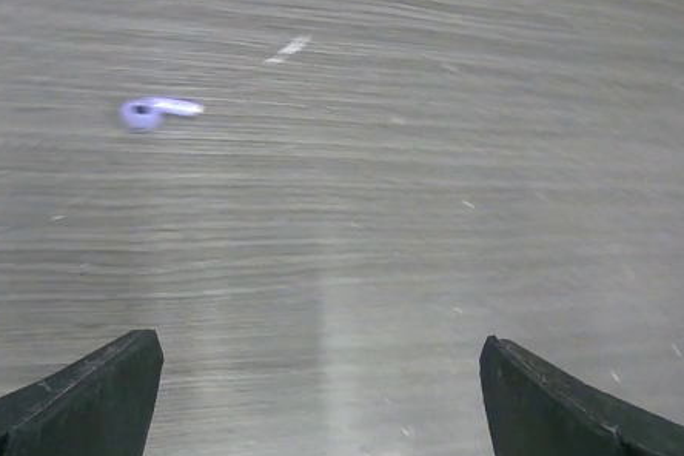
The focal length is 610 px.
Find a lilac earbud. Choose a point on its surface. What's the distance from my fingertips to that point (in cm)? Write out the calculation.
Where the fingertips would meet: pixel (317, 346), depth ≈ 14.9 cm
Lilac earbud: pixel (144, 114), depth ≈ 24.4 cm
Forward = object depth - fingertip depth = 24.4 - 14.9 = 9.5 cm
Right of the fingertips ≈ -7.2 cm
Down from the fingertips ≈ -8.3 cm
Straight-line distance = √(forward² + right² + down²) = √(9.5² + (-7.2)² + (-8.3)²) = 14.5 cm
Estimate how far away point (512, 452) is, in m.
0.12
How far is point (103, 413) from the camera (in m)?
0.11
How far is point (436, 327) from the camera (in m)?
0.29
